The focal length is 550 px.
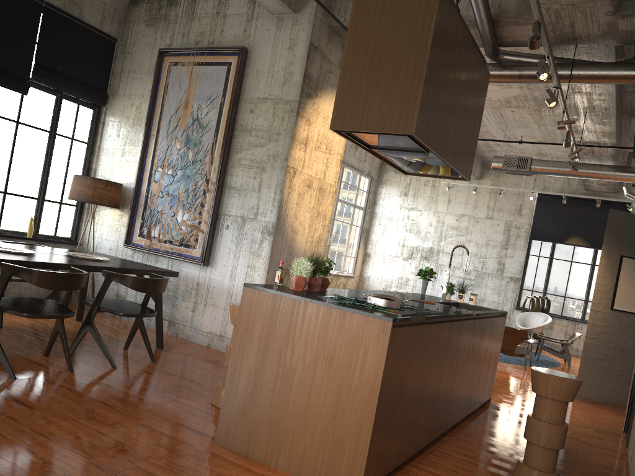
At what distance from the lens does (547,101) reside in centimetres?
601

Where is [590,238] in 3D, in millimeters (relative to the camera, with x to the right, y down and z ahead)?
(7702, -492, 15532)

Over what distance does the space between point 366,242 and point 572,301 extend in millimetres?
6638

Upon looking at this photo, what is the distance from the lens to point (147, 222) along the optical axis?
27.4 feet

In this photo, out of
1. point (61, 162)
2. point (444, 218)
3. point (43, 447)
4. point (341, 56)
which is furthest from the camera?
point (444, 218)

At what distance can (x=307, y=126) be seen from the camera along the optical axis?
297 inches

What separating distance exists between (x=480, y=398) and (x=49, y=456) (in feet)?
16.3

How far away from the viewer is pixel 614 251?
8885 millimetres

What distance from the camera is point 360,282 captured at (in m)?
18.8

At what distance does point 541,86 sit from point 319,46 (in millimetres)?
4750

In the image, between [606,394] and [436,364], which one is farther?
[606,394]

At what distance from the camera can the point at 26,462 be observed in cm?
338

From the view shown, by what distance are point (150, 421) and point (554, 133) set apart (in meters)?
11.5

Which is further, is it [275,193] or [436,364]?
[275,193]

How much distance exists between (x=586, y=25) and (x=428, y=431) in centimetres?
482

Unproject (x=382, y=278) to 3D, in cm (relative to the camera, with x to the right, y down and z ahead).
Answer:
(220, 77, 1845)

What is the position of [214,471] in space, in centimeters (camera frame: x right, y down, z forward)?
(-70, 147, 375)

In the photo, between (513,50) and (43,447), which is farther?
(513,50)

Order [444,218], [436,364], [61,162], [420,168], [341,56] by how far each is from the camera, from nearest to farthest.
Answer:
[436,364] → [420,168] → [341,56] → [61,162] → [444,218]

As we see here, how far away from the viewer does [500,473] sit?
476 cm

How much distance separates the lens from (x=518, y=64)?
7.11m

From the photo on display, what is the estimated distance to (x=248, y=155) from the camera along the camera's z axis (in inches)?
299

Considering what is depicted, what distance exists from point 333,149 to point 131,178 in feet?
10.6
